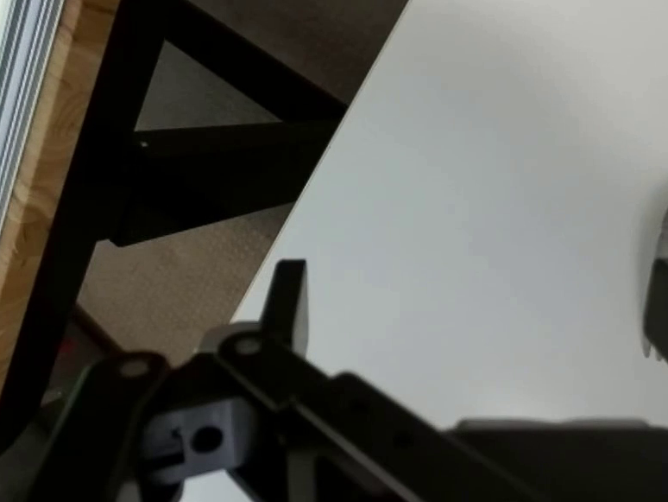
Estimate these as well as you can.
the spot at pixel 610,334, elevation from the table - 0 millimetres
